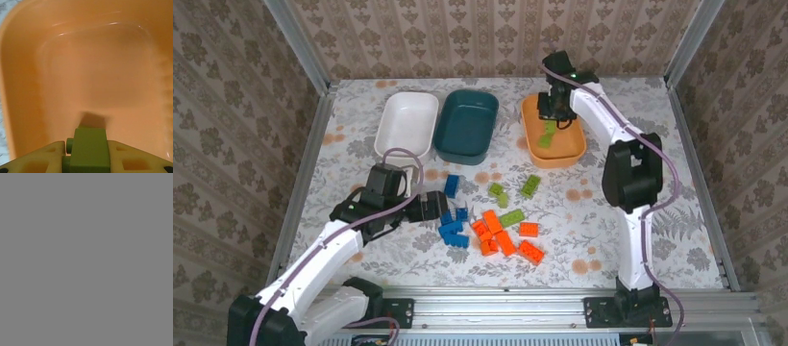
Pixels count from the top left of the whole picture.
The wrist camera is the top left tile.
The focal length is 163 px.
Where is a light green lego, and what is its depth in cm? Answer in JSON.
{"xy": [89, 152], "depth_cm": 8.0}
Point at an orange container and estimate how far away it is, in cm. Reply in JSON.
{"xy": [115, 70], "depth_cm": 18.7}
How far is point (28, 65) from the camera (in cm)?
16.9
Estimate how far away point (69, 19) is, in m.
0.167
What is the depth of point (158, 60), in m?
0.177
